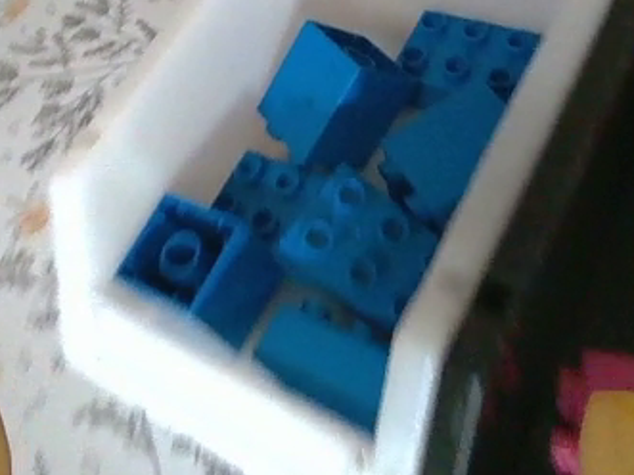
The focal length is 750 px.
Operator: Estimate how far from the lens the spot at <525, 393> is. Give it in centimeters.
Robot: It's about 18.2 cm away.
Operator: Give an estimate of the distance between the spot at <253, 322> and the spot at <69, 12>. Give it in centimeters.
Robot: 21.8 cm
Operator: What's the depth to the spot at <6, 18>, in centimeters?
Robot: The depth is 38.1 cm.
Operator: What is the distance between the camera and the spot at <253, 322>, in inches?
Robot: Roughly 9.5 in from the viewpoint.
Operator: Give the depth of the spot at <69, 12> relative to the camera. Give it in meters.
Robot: The camera is 0.368 m from the spot at <69, 12>.
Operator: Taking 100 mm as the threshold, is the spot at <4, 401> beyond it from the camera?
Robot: yes
